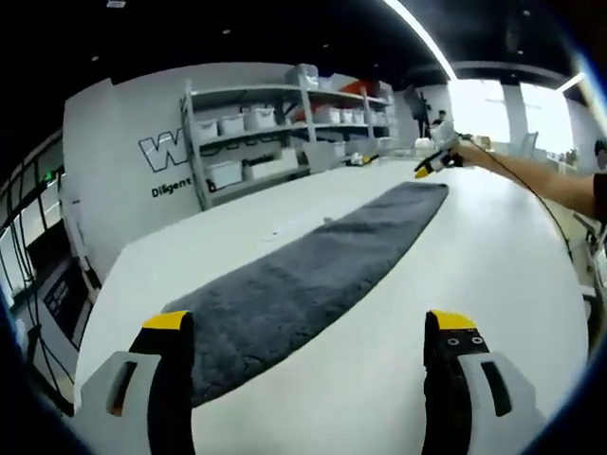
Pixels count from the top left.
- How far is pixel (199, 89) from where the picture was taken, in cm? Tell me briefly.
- In this image, the depth of pixel (199, 89) is roughly 193.2 cm.
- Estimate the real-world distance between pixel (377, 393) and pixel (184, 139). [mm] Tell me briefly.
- Taking depth into account, pixel (377, 393) and pixel (184, 139) are 2744 mm apart.
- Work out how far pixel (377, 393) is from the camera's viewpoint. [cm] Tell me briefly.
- Pixel (377, 393) sits 10.4 cm from the camera.
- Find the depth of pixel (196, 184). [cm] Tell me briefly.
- Pixel (196, 184) lies at roughly 218.6 cm from the camera.
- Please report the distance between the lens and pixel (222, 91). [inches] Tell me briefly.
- The z-distance from the camera to pixel (222, 91) is 66.0 in.
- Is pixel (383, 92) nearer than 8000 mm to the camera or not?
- Yes.
